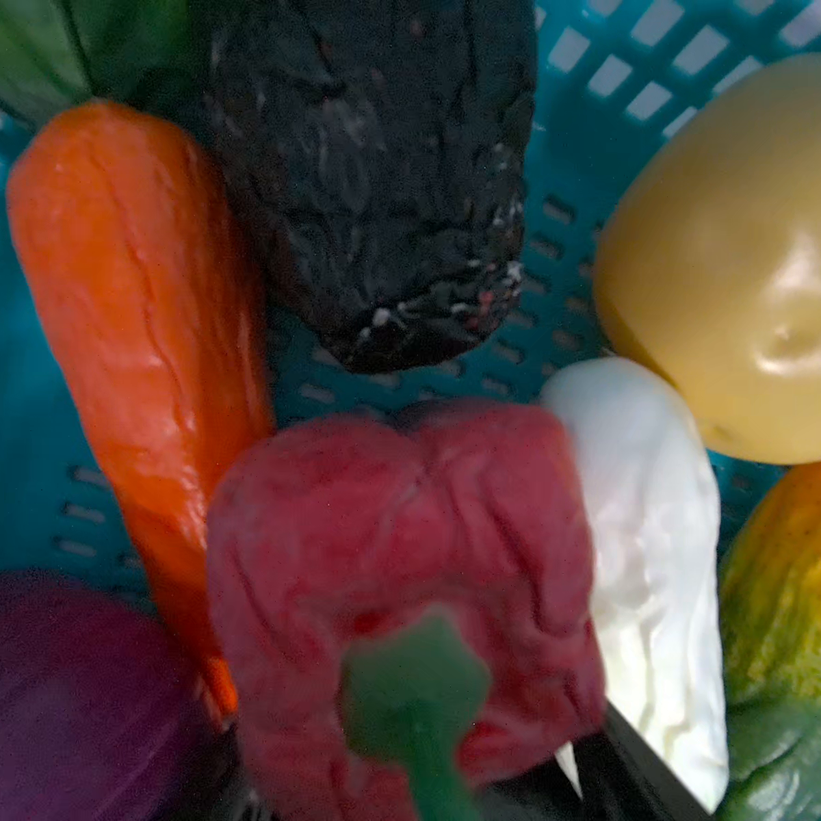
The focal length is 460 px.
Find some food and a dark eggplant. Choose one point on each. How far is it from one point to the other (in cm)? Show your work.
Food: at (143, 280), depth ≈ 7.6 cm
Dark eggplant: at (371, 100), depth ≈ 6.2 cm
Gap across the image ≈ 4.3 cm
Depth gap = 7.6 - 6.2 = 1.4 cm
Total distance = √(gap across the image² + depth gap²) = √(4.3² + 1.4²) = 4.5 cm
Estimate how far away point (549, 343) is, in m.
0.131
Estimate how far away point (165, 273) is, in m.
0.077
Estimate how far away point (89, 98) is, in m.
0.074
